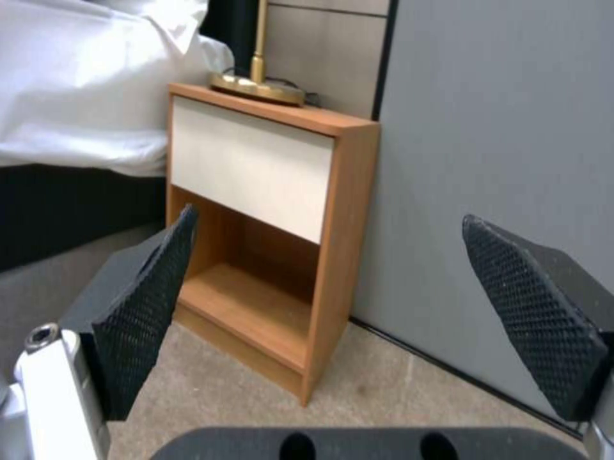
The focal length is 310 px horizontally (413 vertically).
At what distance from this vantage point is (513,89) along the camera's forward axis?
61.4 centimetres

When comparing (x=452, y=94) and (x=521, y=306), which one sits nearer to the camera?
(x=521, y=306)

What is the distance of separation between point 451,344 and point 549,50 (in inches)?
19.99

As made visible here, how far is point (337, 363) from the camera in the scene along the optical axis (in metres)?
0.724

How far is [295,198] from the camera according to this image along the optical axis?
541 millimetres

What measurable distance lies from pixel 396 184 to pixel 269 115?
1.209 feet

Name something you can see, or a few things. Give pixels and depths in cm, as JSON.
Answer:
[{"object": "wooden nightstand", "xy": [275, 210], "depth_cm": 56.4}, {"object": "grey wall panel", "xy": [499, 128], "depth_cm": 63.5}]

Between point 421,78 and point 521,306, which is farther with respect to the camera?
point 421,78

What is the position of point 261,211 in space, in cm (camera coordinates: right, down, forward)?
(-8.3, -2.8, 57.9)

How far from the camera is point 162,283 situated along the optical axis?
0.094m

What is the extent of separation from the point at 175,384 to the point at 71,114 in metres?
0.402

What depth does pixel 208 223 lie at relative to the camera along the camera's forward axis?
31.88 inches

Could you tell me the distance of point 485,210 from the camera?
0.675 m

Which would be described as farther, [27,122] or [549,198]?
[549,198]

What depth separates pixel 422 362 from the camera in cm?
77.9

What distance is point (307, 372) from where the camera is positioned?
1.936ft

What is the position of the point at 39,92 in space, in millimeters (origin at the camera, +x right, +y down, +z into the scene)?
(-390, -153, 452)

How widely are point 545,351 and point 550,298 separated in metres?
0.012
